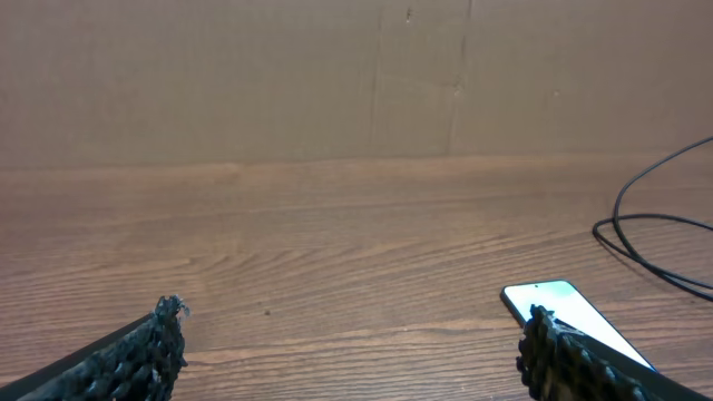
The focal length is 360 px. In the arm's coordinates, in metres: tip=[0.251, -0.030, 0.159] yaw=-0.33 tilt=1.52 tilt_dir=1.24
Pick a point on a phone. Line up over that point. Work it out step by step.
Phone: at (553, 294)
Going straight down, the gripper lands: below the picture
Gap right in the picture ≈ 0.198 m
Gap up in the picture ≈ 0.191 m
Picture right, in the arm's axes = (cos(yaw), sin(yaw)) = (cos(-0.33), sin(-0.33)) = (0.946, -0.324)
Picture up, in the arm's axes = (-sin(yaw), cos(yaw)) = (0.324, 0.946)
Move = gap right × picture right + gap up × picture up = 0.198 × (0.946, -0.324) + 0.191 × (0.324, 0.946) = (0.249, 0.117) m
Target = tip + move = (0.251, -0.030) + (0.249, 0.117) = (0.500, 0.087) m
Length of the move = √(0.249² + 0.117²) = 0.275 m
Lined up before moving (within 0.02 m)? 0.275 ≥ 0.02, so no
